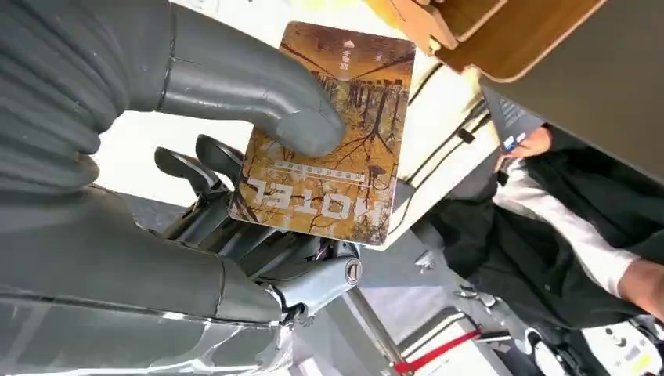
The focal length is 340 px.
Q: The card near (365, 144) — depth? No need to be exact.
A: The range from the camera to the card near (365, 144) is 5 inches.
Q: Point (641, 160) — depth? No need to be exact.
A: The range from the camera to point (641, 160) is 10 inches.
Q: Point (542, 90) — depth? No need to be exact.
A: The range from the camera to point (542, 90) is 13 inches.
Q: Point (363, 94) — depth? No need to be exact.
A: The range from the camera to point (363, 94) is 5 inches.
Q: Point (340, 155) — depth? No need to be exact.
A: The range from the camera to point (340, 155) is 5 inches.
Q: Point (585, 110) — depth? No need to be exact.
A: The range from the camera to point (585, 110) is 12 inches.
